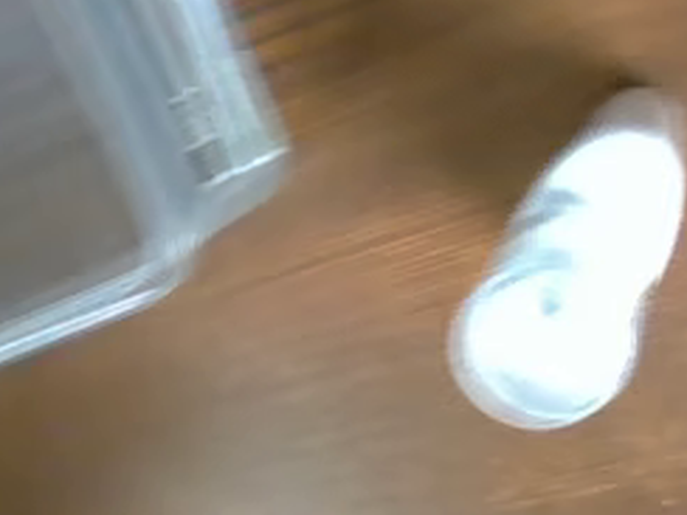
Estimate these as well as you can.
nearer of the spot at pixel (4, 147) and the spot at pixel (603, 462): The spot at pixel (603, 462).
nearer of the spot at pixel (32, 206) and the spot at pixel (516, 372): The spot at pixel (516, 372).
depth reading for the spot at pixel (91, 423): 38.0 centimetres.
camera depth of the spot at pixel (209, 322): 34.6 centimetres.
distance camera to the spot at pixel (375, 460): 33.9 centimetres.
distance between the spot at pixel (32, 206) and the spot at pixel (375, 460): 16.4 centimetres.
the spot at pixel (4, 147) ↔ the spot at pixel (603, 462) distance: 25.1 centimetres.
